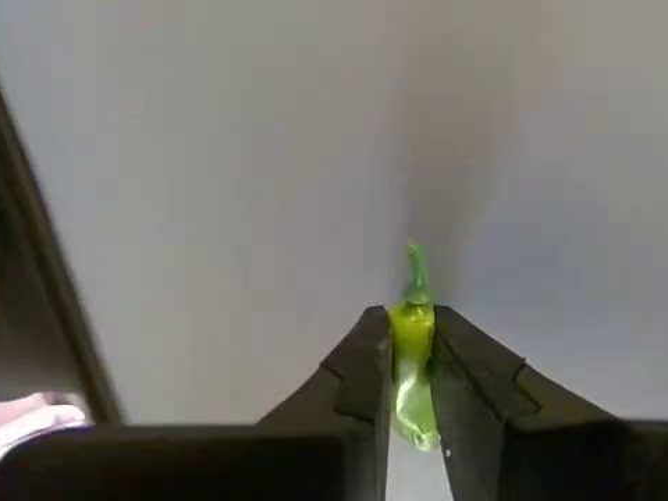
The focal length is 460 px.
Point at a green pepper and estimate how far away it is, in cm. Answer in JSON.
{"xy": [411, 315], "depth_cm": 10.1}
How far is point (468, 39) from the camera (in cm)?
10.8
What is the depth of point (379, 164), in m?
0.12
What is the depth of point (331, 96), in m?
0.12
